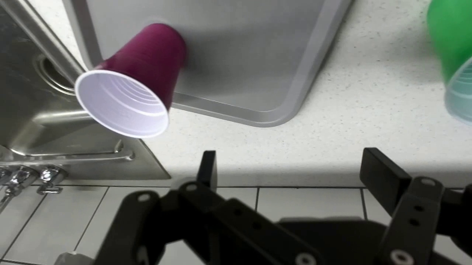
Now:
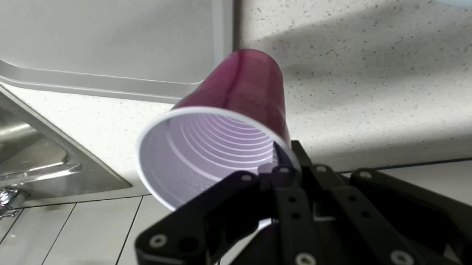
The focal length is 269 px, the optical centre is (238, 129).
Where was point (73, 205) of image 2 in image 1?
[106, 188]
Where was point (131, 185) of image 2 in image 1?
[170, 177]
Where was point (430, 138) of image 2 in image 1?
[423, 170]
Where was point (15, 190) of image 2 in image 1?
[56, 170]
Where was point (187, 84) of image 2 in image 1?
[259, 110]
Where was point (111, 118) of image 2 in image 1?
[182, 124]
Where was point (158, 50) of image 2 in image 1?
[247, 85]
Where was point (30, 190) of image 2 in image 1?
[68, 171]
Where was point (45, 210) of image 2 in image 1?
[77, 190]
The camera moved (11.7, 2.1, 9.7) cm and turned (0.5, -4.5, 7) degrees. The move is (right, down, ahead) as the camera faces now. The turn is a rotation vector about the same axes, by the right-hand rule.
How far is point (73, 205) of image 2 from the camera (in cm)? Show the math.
Match in image 1: (106, 188)
Lens distortion: small
Corrected for the turn = (106, 188) rotated by (-0.5, 4.5, -7) degrees = (139, 202)
Parallax in x = 139 − 73 = 66 px
Pixels from centre = 139 − 238 = -99 px
Depth = (focal length × move right − pixels from centre × move ahead) ÷ parallax = (269 × 11.7 − (-99) × 9.7) ÷ 66 = (3147.3 − (-960.3)) ÷ 66 = 4107.6 ÷ 66 = 62.2 cm
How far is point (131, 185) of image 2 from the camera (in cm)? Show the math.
Match in image 1: (170, 177)
Lens distortion: small
Corrected for the turn = (170, 177) rotated by (-0.5, 4.5, -7) degrees = (198, 185)
Parallax in x = 198 − 131 = 67 px
Pixels from centre = 198 − 238 = -40 px
Depth = (focal length × move right − pixels from centre × move ahead) ÷ parallax = (269 × 11.7 − (-40) × 9.7) ÷ 67 = (3147.3 − (-388)) ÷ 67 = 3535.3 ÷ 67 = 52.8 cm
